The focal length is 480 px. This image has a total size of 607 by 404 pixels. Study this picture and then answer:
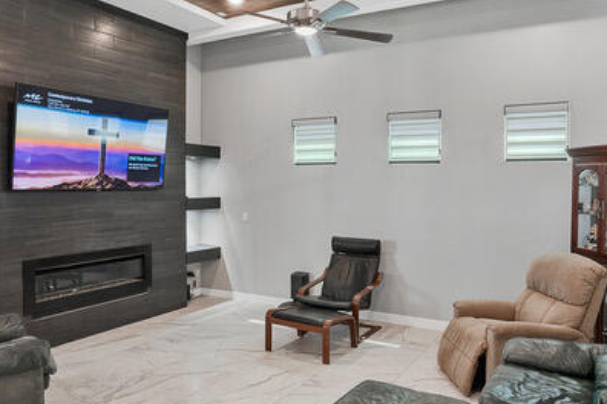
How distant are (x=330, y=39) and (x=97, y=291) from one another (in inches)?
146

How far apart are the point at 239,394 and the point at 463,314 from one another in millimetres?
1851

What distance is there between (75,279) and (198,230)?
2039 mm

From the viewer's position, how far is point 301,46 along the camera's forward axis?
5755mm

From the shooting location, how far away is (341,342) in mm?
4744

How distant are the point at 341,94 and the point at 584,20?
8.34 ft

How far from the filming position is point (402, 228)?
16.9 ft

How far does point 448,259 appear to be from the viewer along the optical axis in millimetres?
4903

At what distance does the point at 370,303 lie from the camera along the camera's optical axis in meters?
5.17

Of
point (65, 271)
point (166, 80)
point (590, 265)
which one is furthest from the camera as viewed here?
point (166, 80)

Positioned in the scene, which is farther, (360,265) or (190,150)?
(190,150)

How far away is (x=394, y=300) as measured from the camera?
5.24 m

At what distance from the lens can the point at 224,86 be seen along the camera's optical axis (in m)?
6.44

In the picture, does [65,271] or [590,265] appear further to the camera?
[65,271]

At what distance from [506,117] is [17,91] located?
14.4ft

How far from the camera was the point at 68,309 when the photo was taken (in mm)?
4793

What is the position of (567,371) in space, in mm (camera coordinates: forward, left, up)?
(2678, -1516, -969)

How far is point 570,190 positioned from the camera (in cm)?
428

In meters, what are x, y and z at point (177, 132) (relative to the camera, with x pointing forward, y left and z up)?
(5.82, 1.49, 0.84)

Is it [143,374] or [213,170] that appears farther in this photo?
[213,170]

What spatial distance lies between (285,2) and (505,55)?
2410 mm

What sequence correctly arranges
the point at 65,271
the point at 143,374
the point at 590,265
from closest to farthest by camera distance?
the point at 590,265, the point at 143,374, the point at 65,271

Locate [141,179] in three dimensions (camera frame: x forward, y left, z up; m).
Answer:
(5.35, 1.74, 0.25)
